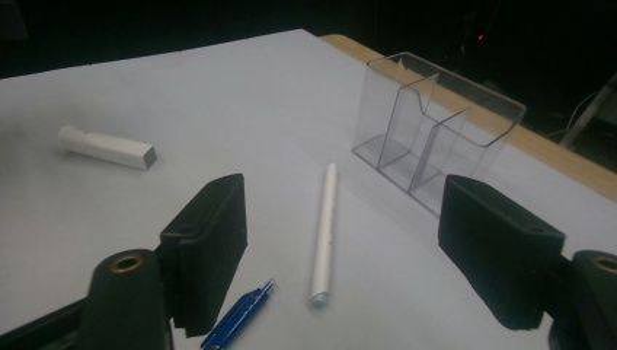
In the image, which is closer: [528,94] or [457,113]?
[457,113]

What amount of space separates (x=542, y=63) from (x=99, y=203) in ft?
6.468

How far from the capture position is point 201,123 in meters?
0.375

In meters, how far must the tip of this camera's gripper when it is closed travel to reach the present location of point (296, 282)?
0.145

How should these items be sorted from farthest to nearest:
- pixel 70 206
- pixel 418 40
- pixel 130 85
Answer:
pixel 418 40 > pixel 130 85 > pixel 70 206

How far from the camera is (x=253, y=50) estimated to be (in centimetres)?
54.3

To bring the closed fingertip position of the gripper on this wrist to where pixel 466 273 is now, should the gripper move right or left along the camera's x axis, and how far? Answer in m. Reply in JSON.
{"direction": "right", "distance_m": 0.035}

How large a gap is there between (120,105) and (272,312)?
1.058 ft

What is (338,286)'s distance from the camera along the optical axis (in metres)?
0.236

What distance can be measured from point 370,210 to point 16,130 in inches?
15.03

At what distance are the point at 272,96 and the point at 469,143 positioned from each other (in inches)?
10.67

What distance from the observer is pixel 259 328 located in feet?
0.686

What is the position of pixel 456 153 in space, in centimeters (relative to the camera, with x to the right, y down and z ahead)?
(11.8, -1.7, 25.2)

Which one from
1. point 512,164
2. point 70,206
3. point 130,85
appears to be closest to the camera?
point 70,206

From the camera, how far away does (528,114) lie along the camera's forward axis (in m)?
1.707

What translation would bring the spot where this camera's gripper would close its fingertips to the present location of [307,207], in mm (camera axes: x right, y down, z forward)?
(-10, 24, 180)

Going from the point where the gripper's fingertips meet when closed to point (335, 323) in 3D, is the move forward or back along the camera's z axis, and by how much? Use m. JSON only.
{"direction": "forward", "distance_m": 0.103}

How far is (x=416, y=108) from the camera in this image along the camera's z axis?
0.867ft

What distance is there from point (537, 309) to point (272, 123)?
34.5cm

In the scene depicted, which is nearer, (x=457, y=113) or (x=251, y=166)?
(x=457, y=113)

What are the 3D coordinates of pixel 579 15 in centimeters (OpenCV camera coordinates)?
(120.1, -70.4, 139.5)

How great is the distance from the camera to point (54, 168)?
301 mm

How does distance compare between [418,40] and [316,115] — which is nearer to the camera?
[316,115]

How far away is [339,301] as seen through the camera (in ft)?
0.747

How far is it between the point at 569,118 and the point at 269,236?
185.7 centimetres

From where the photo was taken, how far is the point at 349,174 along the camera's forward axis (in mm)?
331

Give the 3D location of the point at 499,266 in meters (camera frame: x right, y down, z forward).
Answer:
(0.045, 0.022, 0.074)
